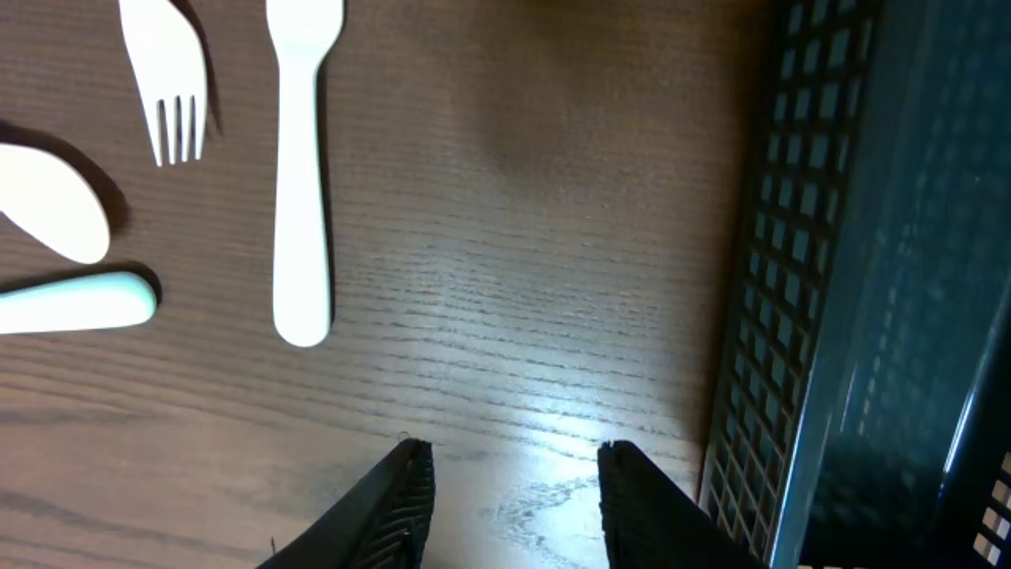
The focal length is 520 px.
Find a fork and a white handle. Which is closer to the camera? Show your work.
Fork: at (160, 33), depth ≈ 17.3 cm
White handle: at (103, 301), depth ≈ 20.0 cm
Comparison: 17.3 < 20.0
Closer: fork
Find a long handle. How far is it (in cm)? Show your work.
Pixel: (300, 255)
Edges: (301, 68), (301, 346)
Size in pixels = 346 − 68 = 278 px
Physical size ≈ 10.4 cm
Depth = focal length × physical size / size in pixels = 520 × 10.4 / 278 = 19.5 cm
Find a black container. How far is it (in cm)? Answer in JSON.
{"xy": [858, 474], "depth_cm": 21.3}
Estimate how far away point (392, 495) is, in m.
0.072
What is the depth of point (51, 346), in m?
0.215
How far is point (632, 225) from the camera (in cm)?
19.1
